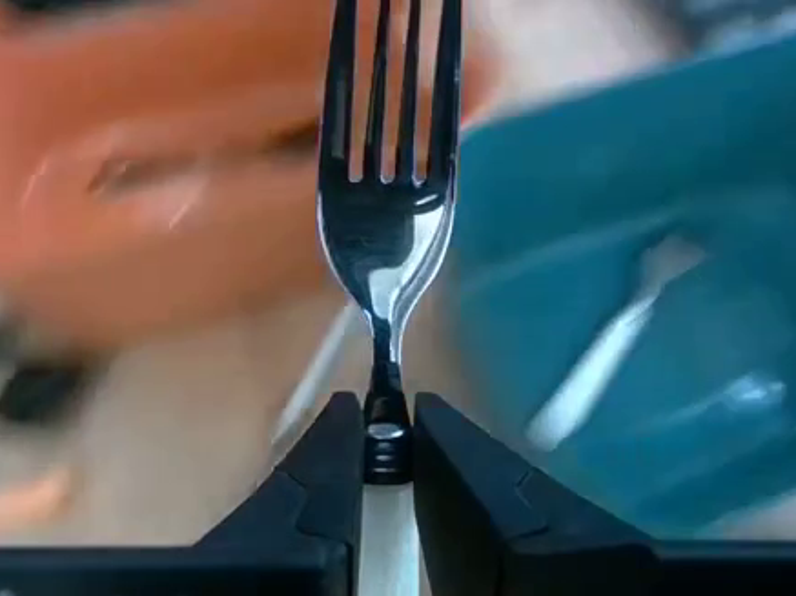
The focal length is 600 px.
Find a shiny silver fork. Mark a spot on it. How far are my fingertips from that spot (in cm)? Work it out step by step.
Where the fingertips would meet: at (399, 424), depth ≈ 10.9 cm
Shiny silver fork: at (387, 217), depth ≈ 9.9 cm
Ahead = object depth − fingertip depth = 9.9 − 10.9 = -1.0 cm
Right of the fingertips ≈ -0.3 cm
Down from the fingertips ≈ -3.6 cm
Distance = √(ahead² + right² + down²) = √((-1.0)² + (-0.3)² + (-3.6)²) = 3.7 cm
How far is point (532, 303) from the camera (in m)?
0.34
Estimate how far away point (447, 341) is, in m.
0.34
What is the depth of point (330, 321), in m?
0.35
